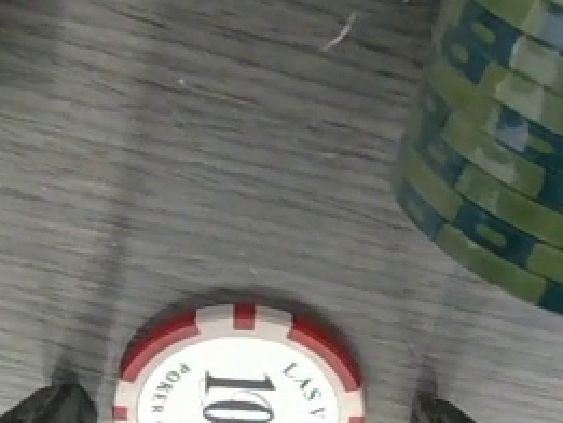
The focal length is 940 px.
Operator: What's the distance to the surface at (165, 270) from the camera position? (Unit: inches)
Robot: The camera is 5.3 in from the surface at (165, 270).
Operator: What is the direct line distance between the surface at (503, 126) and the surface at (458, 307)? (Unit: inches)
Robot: Roughly 2.2 in.
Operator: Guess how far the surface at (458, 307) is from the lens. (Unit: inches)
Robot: Depth: 5.5 in.
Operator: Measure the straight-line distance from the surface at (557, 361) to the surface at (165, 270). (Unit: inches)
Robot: Just about 2.5 in.
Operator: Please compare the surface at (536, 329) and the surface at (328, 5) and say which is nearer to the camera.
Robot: The surface at (328, 5) is nearer.
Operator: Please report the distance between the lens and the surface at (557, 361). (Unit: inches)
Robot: Roughly 5.7 in.
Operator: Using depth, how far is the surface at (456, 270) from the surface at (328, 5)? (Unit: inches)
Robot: Close to 1.7 in.
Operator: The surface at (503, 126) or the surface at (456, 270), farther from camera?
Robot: I think the surface at (456, 270).
